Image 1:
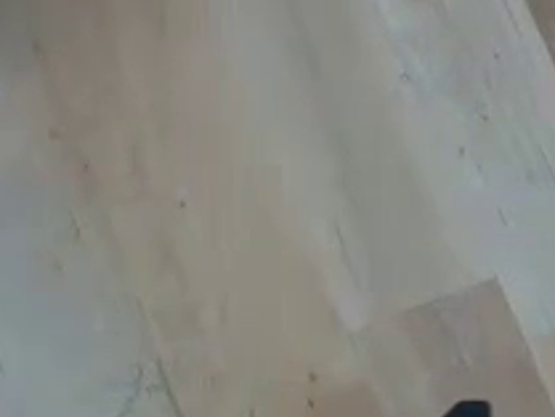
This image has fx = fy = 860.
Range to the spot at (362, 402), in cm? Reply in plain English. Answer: I'd say 21.4 cm.
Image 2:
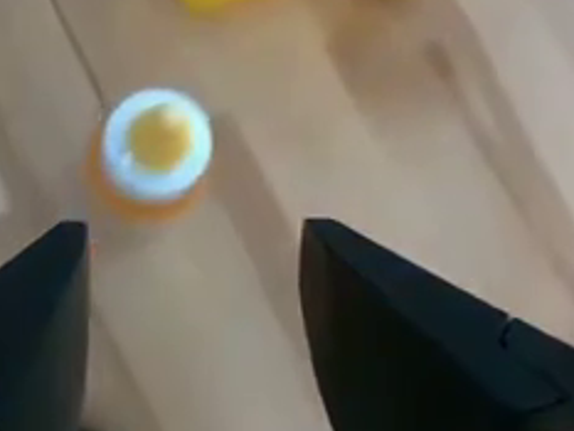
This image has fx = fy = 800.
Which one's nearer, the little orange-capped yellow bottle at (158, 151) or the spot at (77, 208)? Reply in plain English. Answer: It looks like the little orange-capped yellow bottle at (158, 151) is nearer.
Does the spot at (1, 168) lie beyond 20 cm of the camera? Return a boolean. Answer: true
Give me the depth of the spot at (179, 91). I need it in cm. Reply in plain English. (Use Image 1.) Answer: Estimated at 23.6 cm.
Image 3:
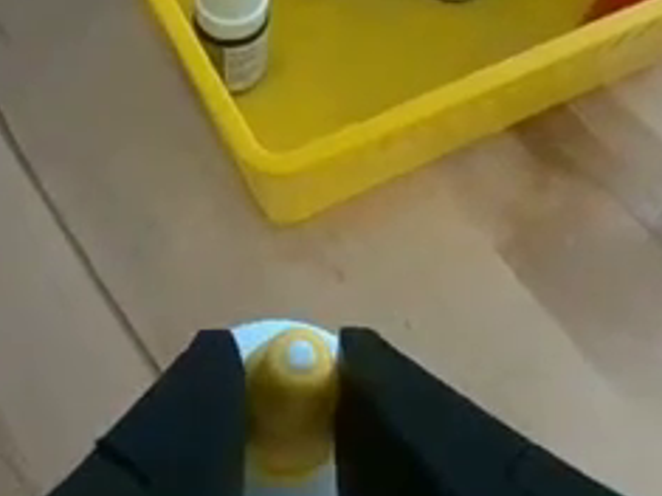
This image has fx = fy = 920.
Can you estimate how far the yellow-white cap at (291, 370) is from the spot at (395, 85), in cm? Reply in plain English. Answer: About 15.8 cm, straight-line.
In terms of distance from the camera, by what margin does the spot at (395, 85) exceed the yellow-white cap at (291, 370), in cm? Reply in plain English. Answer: Approximately 14.5 cm.
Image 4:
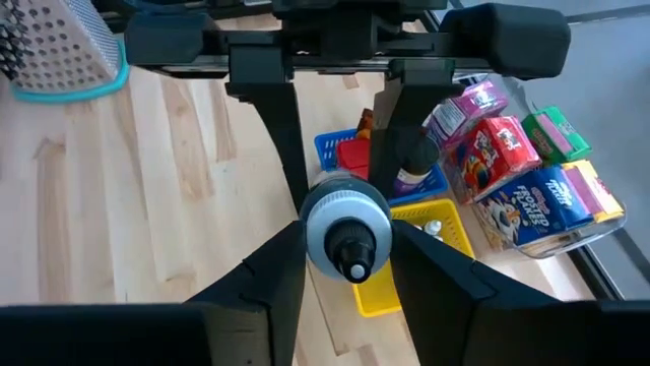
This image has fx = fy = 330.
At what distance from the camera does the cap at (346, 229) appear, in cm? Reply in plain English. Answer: It's 9.3 cm away.
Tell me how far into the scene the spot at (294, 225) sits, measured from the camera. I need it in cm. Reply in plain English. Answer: Approximately 10.1 cm.
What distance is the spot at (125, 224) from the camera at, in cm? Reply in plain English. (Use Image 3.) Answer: Approximately 22.4 cm.
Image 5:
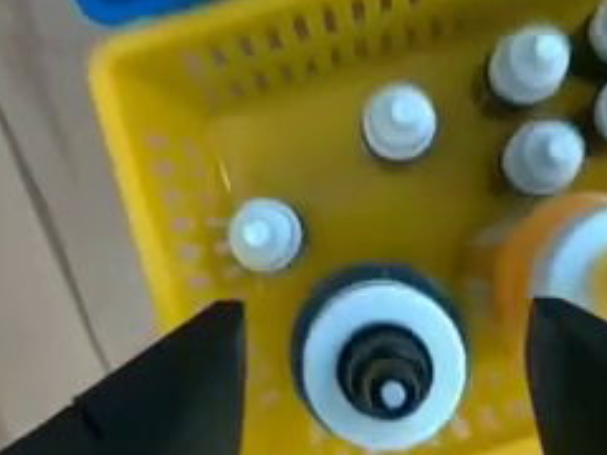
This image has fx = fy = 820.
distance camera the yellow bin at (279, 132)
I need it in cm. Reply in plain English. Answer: 23.2 cm.
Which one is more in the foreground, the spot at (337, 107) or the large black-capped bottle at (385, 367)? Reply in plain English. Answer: The closer one is the large black-capped bottle at (385, 367).
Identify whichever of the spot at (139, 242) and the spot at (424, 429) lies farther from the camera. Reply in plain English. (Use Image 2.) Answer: It's the spot at (139, 242).
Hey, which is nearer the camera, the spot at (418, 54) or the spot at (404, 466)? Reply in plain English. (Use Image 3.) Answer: Going with the spot at (404, 466).
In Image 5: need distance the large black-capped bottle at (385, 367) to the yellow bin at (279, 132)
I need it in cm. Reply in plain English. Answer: 11.3 cm or so.
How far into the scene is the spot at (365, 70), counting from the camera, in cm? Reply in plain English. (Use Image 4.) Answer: Maybe 15.9 cm.
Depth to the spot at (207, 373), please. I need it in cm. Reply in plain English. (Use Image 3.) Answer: About 9.1 cm from the camera.
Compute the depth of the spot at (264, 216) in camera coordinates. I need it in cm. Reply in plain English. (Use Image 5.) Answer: Somewhere near 19.3 cm.
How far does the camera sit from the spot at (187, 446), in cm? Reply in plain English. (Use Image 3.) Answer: The spot at (187, 446) sits about 7.4 cm away.
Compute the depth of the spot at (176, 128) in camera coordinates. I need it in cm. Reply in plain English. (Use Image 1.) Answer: It's roughly 23.3 cm from the lens.
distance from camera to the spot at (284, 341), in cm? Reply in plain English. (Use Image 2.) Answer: About 29.4 cm.
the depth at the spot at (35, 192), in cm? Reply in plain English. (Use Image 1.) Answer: About 22.5 cm.
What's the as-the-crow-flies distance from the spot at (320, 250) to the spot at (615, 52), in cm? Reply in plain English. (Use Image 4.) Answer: Around 281.8 cm.
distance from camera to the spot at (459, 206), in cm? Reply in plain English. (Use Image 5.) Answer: 23.0 cm.
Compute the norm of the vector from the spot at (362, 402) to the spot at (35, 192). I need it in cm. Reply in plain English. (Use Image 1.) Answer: About 9.2 cm, straight-line.
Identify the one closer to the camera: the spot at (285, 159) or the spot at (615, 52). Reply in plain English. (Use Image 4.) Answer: Closer: the spot at (285, 159)
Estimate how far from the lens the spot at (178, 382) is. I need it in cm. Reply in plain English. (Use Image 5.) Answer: Roughly 8.0 cm from the viewpoint.
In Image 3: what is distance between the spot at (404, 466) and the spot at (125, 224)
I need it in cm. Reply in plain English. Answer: Roughly 15.9 cm in a straight line.
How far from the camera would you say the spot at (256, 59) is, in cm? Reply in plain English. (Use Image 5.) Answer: 20.4 cm, roughly.
